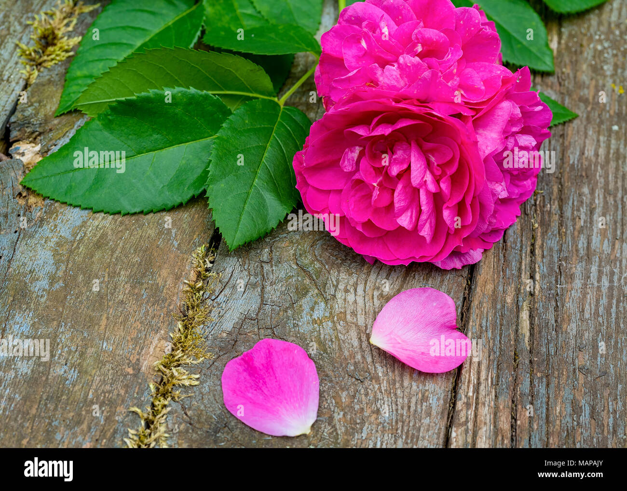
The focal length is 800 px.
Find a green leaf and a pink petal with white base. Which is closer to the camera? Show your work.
Green leaf: at (146, 156), depth: about 26.7 cm
Pink petal with white base: at (273, 388), depth: about 23.2 cm
Depths: 23.2 < 26.7
Closer to the camera: pink petal with white base
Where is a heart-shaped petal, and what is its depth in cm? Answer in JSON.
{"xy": [421, 330], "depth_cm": 24.3}
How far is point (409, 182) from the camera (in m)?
0.238
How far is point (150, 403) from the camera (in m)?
0.233
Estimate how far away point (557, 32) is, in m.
0.333
